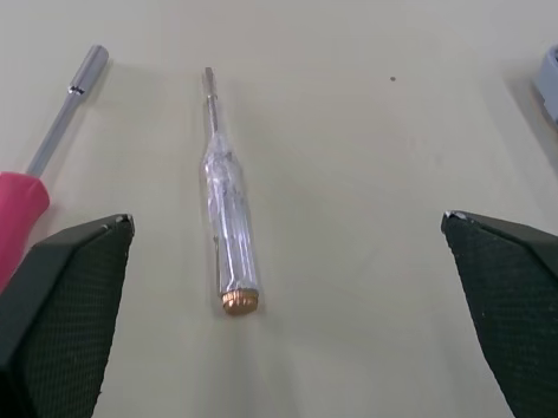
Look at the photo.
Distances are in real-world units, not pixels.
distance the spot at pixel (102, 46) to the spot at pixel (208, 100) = 64mm
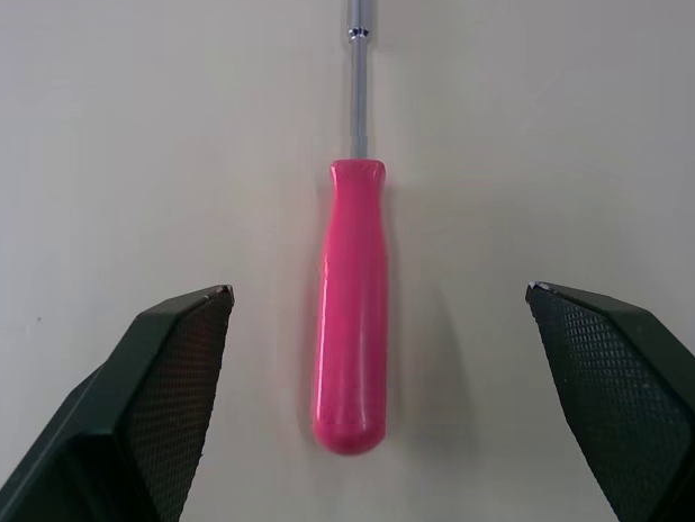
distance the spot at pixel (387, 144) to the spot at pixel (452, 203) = 30mm
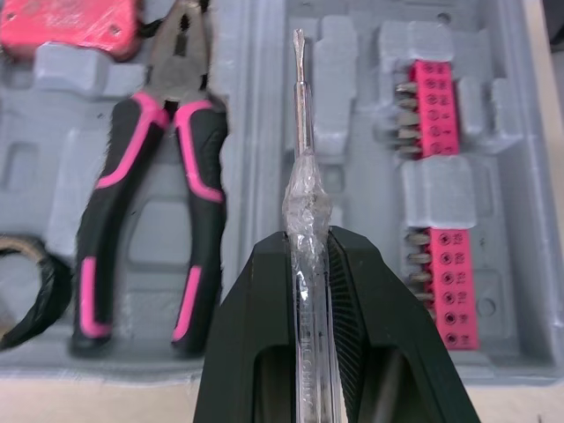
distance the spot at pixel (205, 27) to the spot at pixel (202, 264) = 108mm
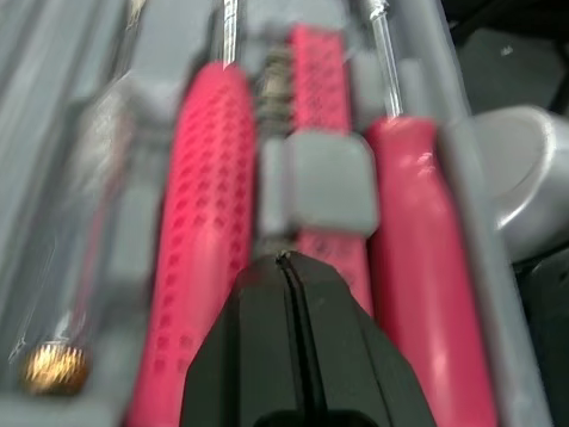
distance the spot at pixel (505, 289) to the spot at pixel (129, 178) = 99mm
